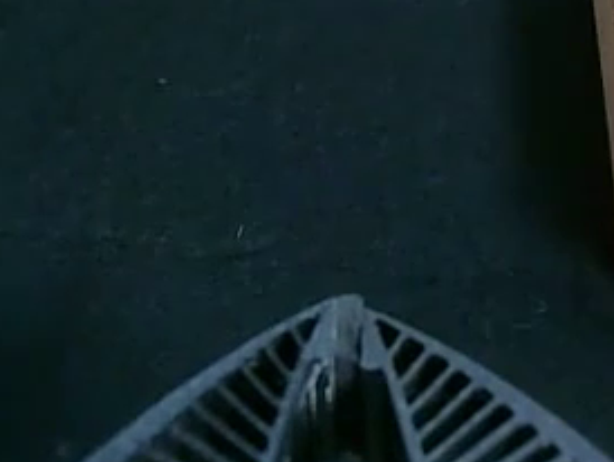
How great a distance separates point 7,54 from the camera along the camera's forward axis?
0.32m

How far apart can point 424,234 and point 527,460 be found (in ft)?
0.56

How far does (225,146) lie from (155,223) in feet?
0.10

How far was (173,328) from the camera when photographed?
0.848ft

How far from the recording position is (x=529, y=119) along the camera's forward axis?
28.7 centimetres

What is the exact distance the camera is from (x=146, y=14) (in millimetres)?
326

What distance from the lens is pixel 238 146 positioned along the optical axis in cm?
29.1

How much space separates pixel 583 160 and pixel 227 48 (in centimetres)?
11.5

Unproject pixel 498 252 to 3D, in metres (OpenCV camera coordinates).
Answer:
(0.050, 0.006, 0.261)

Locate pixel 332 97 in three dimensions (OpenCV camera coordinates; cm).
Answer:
(0.7, -3.9, 30.0)

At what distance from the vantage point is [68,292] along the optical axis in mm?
268

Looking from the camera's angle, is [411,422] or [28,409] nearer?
[411,422]

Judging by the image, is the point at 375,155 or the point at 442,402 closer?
the point at 442,402

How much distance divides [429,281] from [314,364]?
0.14 m

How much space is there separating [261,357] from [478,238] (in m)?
0.15

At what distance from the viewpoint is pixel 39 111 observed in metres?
0.30

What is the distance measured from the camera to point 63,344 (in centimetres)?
25.9

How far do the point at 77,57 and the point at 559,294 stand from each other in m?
0.16

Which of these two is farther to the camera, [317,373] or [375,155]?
[375,155]

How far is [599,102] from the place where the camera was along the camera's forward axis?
28.8 cm

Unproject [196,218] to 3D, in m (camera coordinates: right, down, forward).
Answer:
(-0.029, -0.003, 0.278)
